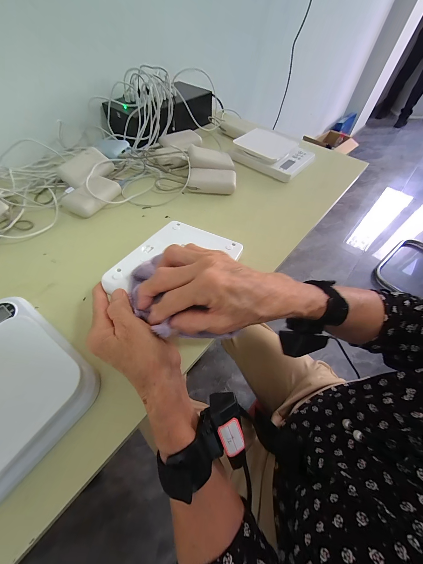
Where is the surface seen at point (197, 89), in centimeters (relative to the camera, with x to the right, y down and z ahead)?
(-4.1, -58.2, 63.5)

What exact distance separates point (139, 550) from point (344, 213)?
6.828 ft

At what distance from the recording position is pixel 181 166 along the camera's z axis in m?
0.499

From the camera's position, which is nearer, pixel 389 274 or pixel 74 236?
pixel 74 236

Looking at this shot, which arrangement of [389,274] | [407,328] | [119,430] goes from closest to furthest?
[119,430] < [407,328] < [389,274]

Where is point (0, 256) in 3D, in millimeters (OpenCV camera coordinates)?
(-346, -42, 343)

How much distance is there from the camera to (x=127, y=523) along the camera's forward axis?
2.256ft

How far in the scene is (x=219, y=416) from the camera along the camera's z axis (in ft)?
0.699

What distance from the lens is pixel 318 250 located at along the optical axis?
1390 mm

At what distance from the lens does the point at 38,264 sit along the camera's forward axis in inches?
13.37

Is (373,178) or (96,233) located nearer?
(96,233)

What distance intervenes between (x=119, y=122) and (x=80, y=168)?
21.9 cm

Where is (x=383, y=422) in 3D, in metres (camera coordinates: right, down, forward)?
(0.182, 0.149, 0.223)

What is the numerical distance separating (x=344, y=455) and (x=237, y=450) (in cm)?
11.9

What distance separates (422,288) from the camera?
3.941 feet

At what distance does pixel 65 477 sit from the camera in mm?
197

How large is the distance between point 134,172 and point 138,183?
5.6 centimetres

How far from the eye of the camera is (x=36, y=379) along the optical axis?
214mm

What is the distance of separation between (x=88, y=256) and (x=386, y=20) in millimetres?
2500

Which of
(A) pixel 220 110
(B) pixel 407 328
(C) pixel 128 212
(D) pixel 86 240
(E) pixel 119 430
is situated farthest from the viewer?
(A) pixel 220 110

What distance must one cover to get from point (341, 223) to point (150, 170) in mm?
1575

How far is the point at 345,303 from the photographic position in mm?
245

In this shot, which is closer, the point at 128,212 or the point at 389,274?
the point at 128,212
